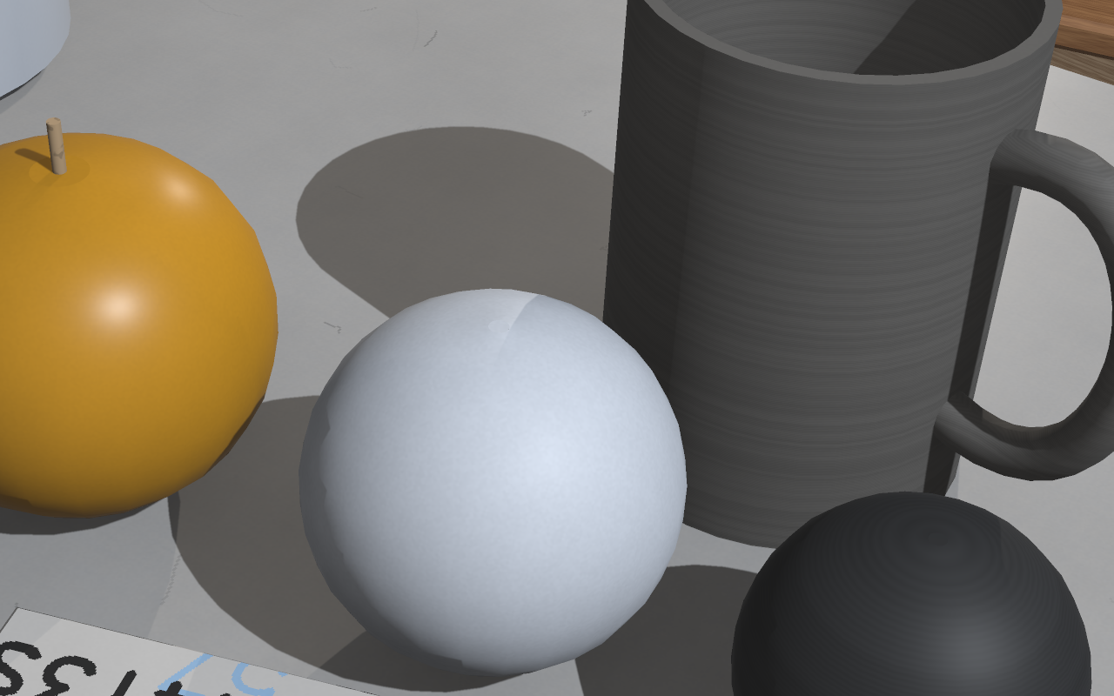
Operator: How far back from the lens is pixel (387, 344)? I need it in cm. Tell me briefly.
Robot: From the lens, pixel (387, 344) is about 31.7 centimeters away.
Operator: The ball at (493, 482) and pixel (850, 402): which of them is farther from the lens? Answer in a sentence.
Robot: Between the ball at (493, 482) and pixel (850, 402), the more distant from the lens is pixel (850, 402).
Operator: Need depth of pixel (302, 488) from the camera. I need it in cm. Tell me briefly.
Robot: Looking through the camera, pixel (302, 488) is about 32.3 centimeters away.
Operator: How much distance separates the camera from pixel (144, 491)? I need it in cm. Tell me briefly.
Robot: In camera coordinates, pixel (144, 491) has a depth of 34.9 centimeters.
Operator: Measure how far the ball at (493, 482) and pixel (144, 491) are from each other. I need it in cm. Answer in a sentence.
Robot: distance from the ball at (493, 482) to pixel (144, 491) is roughly 8.1 centimeters
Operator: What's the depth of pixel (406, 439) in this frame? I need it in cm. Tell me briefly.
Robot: Pixel (406, 439) has a depth from the camera of 30.4 centimeters.
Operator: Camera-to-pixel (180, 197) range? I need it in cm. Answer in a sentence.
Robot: The distance from the camera to pixel (180, 197) comes out to 34.6 centimeters.
